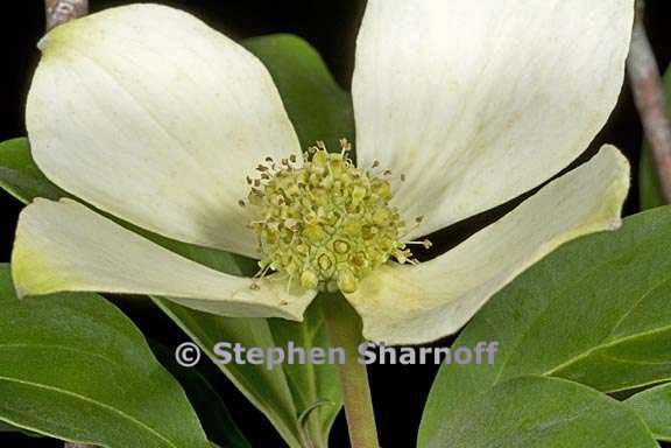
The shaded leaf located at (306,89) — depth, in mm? 248
